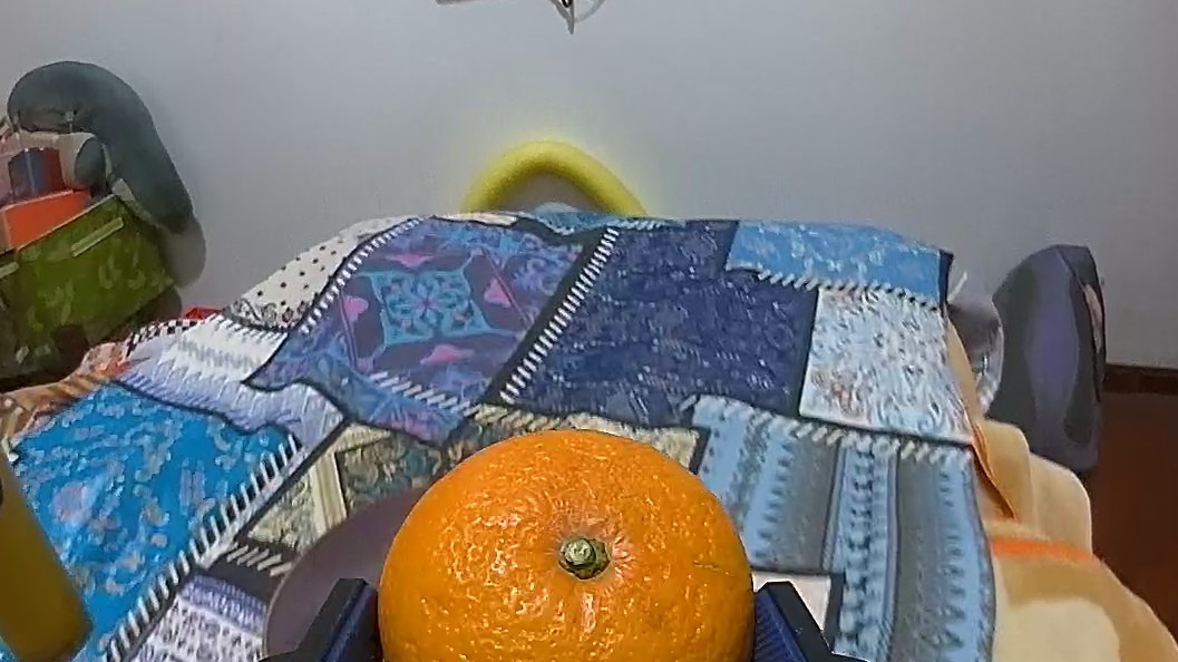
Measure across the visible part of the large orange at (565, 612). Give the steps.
Real size ≈ 6.0 cm
Endpoints: (379, 612), (751, 612)
Apparent size = 751 − 379 = 372 px
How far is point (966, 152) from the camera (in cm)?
111.6
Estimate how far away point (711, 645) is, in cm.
10.0
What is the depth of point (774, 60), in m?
1.11
